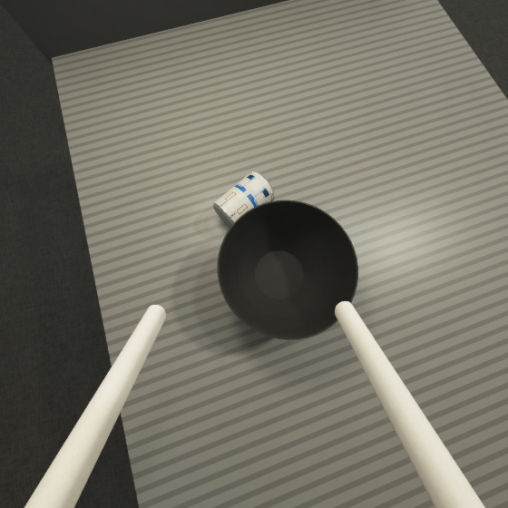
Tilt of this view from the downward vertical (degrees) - 13°
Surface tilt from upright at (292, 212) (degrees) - 12°
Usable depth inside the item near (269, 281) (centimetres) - 11.3 cm
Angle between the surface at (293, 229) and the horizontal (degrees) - 56°
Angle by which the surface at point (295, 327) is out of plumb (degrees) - 21°
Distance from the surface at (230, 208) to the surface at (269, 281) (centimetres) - 16.7 cm
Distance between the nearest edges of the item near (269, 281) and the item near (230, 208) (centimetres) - 2.1 cm
